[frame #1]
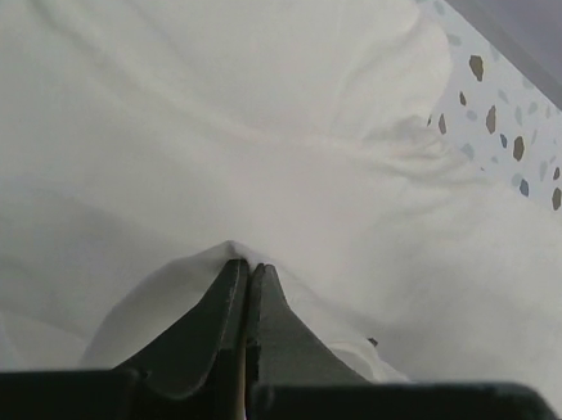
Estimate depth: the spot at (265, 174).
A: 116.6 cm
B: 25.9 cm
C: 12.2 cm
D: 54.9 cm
B
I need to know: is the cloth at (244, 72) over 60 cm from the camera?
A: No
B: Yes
A
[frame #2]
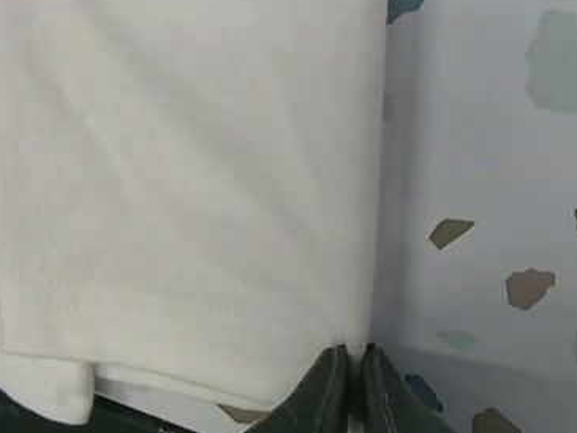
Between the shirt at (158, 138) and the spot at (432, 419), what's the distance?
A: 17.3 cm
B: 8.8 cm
B
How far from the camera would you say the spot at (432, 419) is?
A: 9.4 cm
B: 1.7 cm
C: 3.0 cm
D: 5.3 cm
A
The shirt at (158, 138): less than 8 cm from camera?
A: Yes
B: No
B
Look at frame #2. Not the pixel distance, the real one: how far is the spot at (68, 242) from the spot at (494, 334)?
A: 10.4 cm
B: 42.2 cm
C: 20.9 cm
A
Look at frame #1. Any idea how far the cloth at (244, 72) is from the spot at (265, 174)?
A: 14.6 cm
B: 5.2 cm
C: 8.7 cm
B
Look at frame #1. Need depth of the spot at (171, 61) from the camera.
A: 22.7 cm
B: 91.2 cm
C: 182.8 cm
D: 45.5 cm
A
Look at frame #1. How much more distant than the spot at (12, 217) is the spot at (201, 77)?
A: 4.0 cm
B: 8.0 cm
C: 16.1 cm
A
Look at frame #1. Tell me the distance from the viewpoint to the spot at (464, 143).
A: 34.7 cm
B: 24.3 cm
A
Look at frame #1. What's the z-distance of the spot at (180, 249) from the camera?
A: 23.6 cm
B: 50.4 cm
A
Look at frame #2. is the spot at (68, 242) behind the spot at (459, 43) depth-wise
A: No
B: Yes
B
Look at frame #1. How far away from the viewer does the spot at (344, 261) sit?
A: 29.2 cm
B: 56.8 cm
A
